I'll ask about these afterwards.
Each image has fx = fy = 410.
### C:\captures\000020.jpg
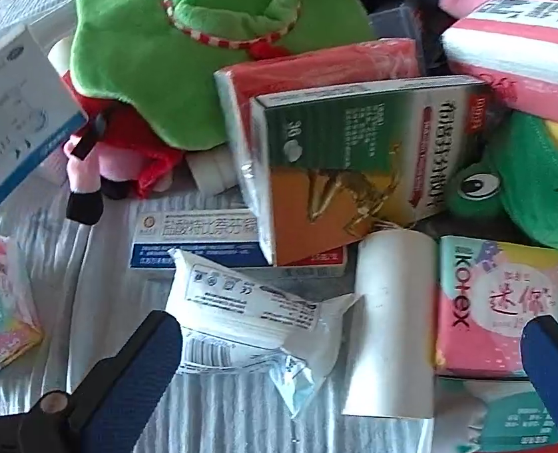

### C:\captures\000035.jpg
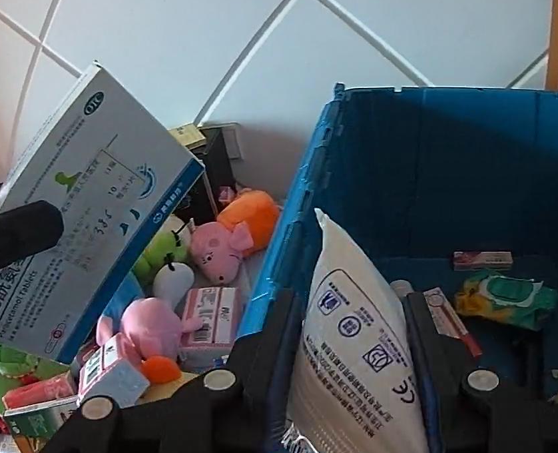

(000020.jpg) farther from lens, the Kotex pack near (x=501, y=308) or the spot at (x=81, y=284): The spot at (x=81, y=284).
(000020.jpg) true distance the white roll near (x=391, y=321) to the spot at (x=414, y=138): 9.8 cm.
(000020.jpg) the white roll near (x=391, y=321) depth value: 19.7 cm.
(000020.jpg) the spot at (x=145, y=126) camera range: 23.7 cm.
